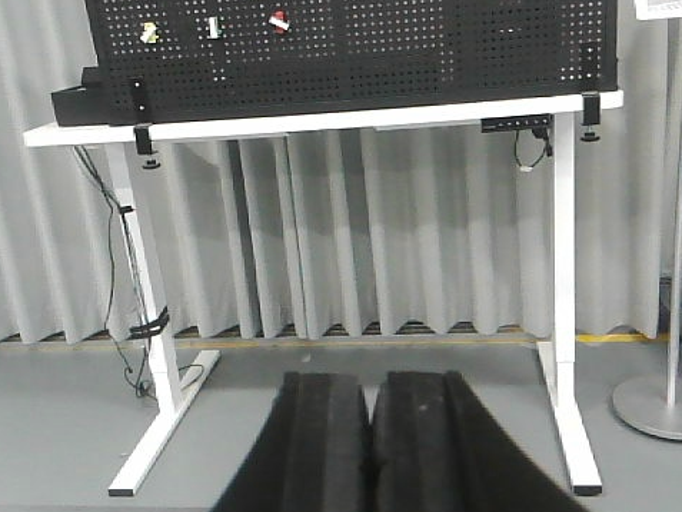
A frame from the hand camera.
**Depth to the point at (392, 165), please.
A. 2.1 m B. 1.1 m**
A. 2.1 m

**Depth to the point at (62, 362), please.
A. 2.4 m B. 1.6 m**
A. 2.4 m

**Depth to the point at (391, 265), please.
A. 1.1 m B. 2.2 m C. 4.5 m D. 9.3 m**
B. 2.2 m

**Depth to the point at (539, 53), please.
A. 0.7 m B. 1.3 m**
B. 1.3 m

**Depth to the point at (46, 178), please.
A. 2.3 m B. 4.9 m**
A. 2.3 m

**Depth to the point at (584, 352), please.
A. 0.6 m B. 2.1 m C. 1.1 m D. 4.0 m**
B. 2.1 m

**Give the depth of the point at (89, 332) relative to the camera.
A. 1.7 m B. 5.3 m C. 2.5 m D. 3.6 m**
C. 2.5 m

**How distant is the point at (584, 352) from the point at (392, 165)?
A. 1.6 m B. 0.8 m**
B. 0.8 m

